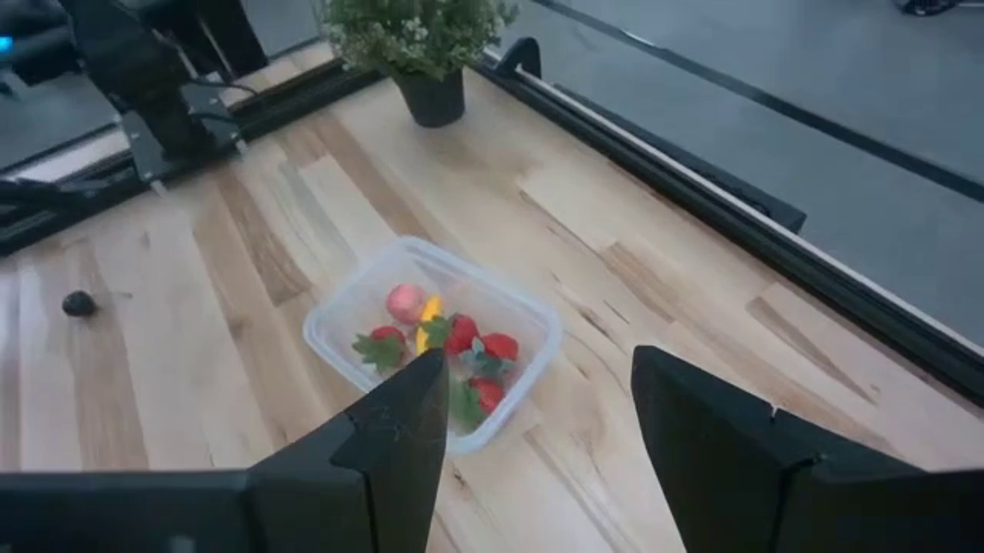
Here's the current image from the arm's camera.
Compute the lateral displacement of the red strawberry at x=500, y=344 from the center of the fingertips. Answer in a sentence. Lining my fingers up with the red strawberry at x=500, y=344 takes a sideways move of 0.6 centimeters to the left.
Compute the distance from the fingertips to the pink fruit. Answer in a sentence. Right now, the pink fruit is 31.0 centimeters from the gripper tips.
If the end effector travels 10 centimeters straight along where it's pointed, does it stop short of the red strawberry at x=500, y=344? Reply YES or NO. YES.
